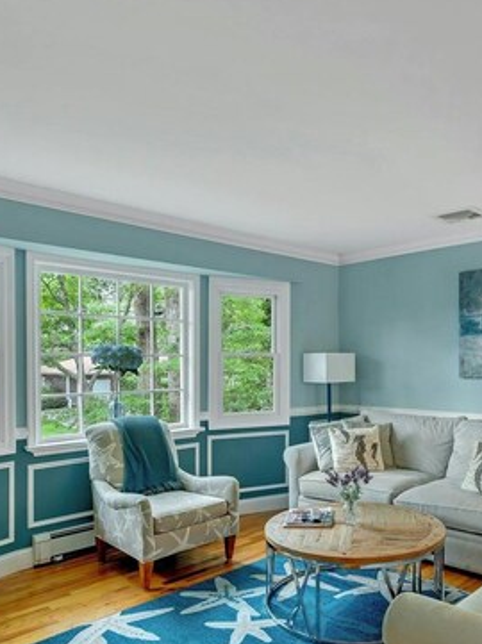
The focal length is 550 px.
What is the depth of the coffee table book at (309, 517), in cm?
306.1
